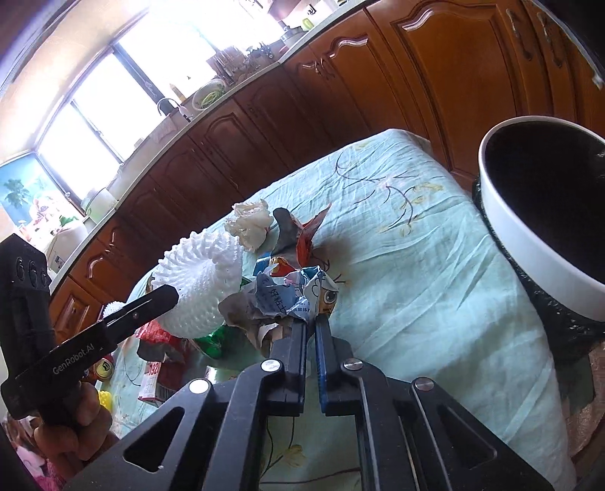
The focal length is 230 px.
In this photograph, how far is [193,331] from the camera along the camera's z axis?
6.19 inches

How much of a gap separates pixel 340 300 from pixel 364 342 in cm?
4.1

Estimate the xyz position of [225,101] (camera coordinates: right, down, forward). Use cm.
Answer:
(-48.4, -93.2, 108.5)

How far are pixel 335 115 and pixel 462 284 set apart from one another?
1.263 meters

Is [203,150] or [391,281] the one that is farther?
[203,150]

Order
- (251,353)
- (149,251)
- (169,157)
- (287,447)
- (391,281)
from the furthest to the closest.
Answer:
(149,251) → (169,157) → (251,353) → (391,281) → (287,447)

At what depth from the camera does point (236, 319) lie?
0.430 feet

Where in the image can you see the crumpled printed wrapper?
(291, 298)

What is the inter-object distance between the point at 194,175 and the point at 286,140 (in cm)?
61.7

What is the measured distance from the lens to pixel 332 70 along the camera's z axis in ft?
2.493

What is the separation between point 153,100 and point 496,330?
2361mm

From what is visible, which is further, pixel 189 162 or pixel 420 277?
pixel 189 162

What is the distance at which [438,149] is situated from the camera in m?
0.649

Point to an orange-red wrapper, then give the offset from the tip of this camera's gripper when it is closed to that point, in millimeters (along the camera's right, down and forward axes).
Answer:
(310, 234), offset (2, -58, 72)

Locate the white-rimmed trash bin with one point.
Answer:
(529, 242)

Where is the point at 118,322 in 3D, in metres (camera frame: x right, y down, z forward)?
(-0.112, 0.037, 0.101)

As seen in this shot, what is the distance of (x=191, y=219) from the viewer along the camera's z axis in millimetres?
1404

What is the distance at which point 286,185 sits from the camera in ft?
1.174

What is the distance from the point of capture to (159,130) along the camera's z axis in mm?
1386

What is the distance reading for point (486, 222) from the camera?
129mm
